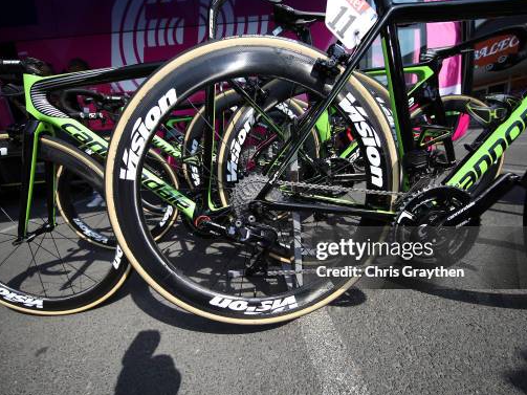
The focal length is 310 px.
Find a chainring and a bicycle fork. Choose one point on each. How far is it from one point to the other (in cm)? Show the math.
Chainring: at (431, 227), depth ≈ 81.6 cm
Bicycle fork: at (29, 183), depth ≈ 89.3 cm
Difference across the image ≈ 110.7 cm
Depth difference = 89.3 - 81.6 = 7.7 cm
Straight-line distance = sqrt(difference across the image^2 + depth difference^2) = sqrt(110.7^2 + 7.7^2) = 111.0 cm
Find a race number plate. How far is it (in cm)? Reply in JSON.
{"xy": [348, 14], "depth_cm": 77.4}
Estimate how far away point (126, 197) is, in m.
0.711
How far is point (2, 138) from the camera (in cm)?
87.4
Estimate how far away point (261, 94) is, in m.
1.035
